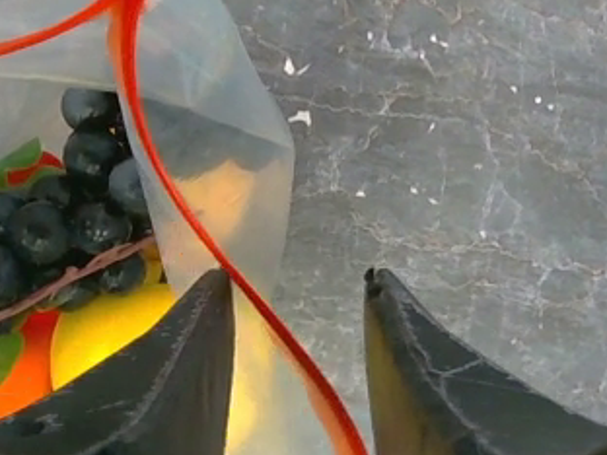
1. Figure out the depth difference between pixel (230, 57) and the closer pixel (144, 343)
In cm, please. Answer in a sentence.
From the camera, pixel (230, 57) is more distant than pixel (144, 343) by 25.2 cm.
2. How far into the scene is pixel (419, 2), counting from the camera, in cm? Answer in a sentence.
The distance from the camera to pixel (419, 2) is 36.7 cm.
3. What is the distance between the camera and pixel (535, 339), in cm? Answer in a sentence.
Pixel (535, 339) sits 38.0 cm from the camera.
